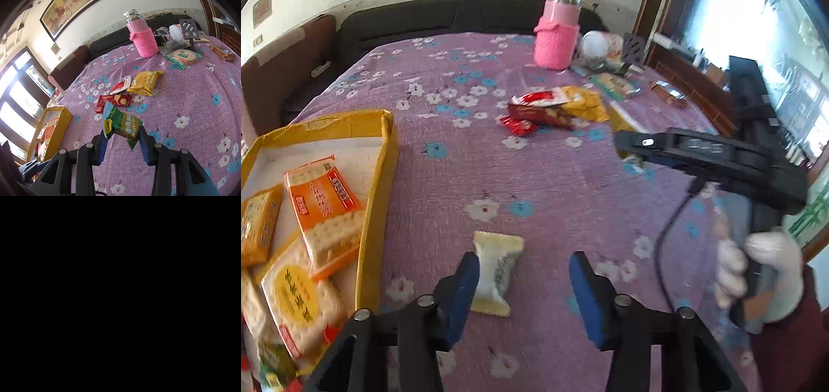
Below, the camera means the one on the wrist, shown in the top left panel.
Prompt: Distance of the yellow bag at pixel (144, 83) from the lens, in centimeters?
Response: 17.8 centimeters, roughly.

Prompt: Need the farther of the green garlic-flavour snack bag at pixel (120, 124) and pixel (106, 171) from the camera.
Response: Pixel (106, 171) is farther.

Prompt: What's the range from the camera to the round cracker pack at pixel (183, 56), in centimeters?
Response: The round cracker pack at pixel (183, 56) sits about 19.4 centimeters away.

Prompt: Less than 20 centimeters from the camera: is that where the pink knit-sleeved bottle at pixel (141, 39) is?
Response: Nope

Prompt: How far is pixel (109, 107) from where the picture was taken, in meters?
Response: Around 0.115 meters.

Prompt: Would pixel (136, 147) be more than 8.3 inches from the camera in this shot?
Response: Nope

